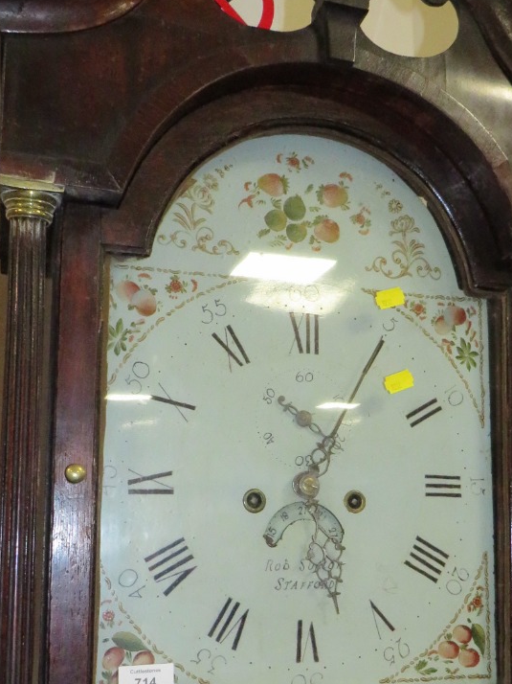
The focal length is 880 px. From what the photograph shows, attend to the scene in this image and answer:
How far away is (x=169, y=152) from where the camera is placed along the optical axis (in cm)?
85

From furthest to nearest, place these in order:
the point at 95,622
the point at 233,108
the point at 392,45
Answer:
the point at 392,45, the point at 233,108, the point at 95,622

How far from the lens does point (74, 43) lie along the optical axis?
811mm

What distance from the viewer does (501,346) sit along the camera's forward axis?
903 mm

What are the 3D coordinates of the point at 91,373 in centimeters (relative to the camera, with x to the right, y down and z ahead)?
(-14, 3, 78)

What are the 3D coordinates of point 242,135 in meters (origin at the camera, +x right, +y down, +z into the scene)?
(-0.01, -0.20, 0.88)

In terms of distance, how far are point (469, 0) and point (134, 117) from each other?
0.37m

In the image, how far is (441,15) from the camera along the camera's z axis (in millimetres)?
1448

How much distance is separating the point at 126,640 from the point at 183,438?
183mm

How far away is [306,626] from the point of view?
31.2 inches

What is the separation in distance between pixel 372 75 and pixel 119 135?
249mm

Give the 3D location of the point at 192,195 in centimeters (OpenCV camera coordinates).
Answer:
(-6, -14, 86)

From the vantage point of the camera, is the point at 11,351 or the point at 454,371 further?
the point at 454,371

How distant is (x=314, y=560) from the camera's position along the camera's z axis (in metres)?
0.81

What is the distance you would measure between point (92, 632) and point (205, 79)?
493 mm

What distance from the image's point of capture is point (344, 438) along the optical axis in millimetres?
848

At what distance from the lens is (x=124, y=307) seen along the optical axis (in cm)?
81

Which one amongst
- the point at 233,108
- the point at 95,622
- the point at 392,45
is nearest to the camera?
the point at 95,622

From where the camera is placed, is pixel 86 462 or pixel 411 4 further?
pixel 411 4

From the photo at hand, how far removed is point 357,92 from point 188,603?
51 centimetres

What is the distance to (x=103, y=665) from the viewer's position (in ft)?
2.39

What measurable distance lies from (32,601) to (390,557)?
0.34 metres
